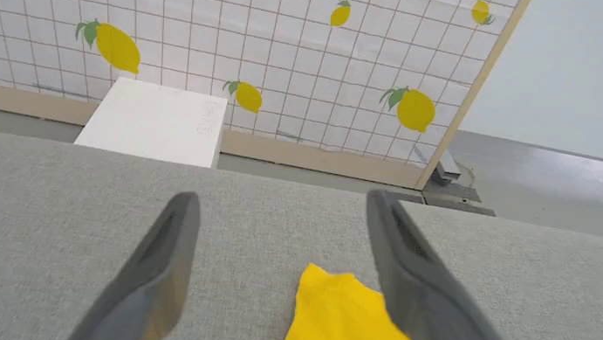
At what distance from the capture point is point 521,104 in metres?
1.124

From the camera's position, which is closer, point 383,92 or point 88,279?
point 88,279

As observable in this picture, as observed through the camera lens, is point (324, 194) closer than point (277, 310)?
No

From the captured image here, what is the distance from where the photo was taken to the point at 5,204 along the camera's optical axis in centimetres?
28.3

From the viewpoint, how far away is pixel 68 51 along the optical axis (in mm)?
799

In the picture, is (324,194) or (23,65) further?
(23,65)

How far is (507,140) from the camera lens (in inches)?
48.20

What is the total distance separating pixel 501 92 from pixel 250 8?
68.5 centimetres

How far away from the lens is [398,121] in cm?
91.9

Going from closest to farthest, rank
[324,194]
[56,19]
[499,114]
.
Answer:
[324,194]
[56,19]
[499,114]

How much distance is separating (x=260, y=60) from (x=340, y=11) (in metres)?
0.172

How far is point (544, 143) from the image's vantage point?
3.973 ft

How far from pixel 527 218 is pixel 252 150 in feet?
2.275

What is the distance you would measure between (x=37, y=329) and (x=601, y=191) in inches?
57.88

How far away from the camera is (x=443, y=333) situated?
0.072m

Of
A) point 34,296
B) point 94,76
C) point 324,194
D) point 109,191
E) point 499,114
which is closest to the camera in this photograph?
point 34,296

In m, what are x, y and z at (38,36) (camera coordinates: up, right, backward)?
(0.257, -0.501, -0.776)

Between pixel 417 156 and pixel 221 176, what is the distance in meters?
0.694

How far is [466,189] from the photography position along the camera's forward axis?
1.102 meters

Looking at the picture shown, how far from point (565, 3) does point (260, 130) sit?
0.717m

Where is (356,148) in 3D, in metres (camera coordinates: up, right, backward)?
(0.049, 0.121, -0.962)

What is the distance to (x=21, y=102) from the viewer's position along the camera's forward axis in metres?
0.873

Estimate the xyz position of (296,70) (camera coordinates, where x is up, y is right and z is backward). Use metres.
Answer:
(0.195, -0.011, -0.837)
